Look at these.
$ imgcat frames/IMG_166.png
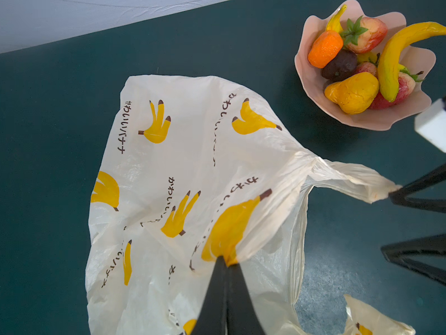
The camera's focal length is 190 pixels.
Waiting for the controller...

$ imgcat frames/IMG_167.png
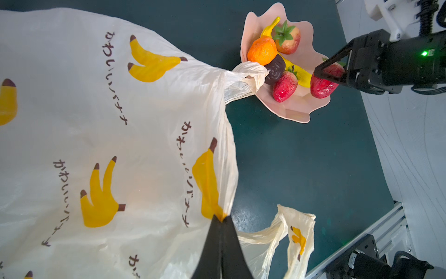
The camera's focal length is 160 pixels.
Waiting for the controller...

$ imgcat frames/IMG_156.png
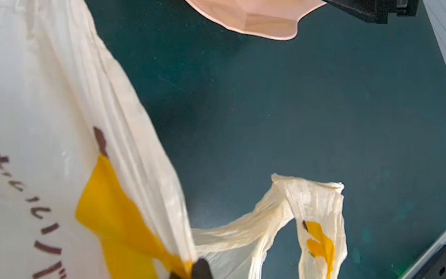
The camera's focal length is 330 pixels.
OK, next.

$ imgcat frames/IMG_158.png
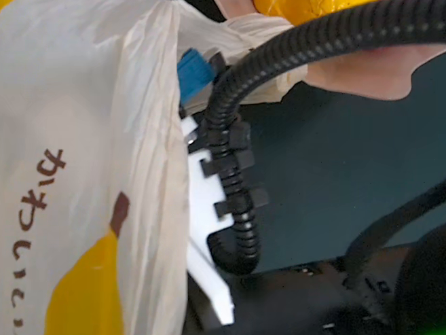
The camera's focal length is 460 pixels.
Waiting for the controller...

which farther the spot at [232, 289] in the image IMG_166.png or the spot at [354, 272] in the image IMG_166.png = spot at [354, 272] in the image IMG_166.png
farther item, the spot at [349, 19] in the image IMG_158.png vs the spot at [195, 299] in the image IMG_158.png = spot at [195, 299] in the image IMG_158.png
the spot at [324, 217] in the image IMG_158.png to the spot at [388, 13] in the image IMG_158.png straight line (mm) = 310
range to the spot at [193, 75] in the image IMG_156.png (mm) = 327
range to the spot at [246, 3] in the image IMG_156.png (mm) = 347
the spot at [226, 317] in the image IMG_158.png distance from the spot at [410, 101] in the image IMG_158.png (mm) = 367
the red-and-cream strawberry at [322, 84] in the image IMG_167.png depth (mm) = 288
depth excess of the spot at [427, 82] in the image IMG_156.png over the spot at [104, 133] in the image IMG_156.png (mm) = 464
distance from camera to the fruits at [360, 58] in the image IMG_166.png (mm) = 361
